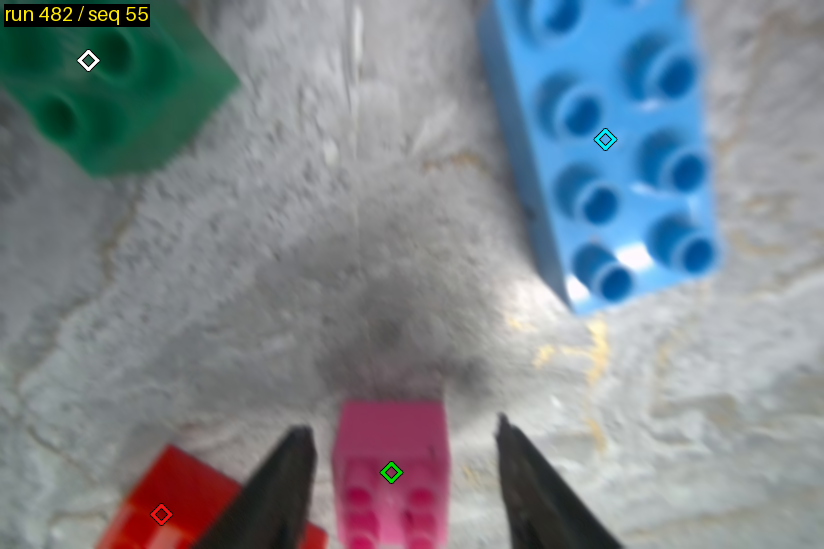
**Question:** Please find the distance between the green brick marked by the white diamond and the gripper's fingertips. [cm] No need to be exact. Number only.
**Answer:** 11

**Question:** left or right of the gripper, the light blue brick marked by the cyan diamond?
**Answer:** right

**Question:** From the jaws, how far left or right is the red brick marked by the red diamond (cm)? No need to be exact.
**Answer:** left: 7

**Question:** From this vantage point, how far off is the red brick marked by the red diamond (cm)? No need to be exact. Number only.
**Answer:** 10

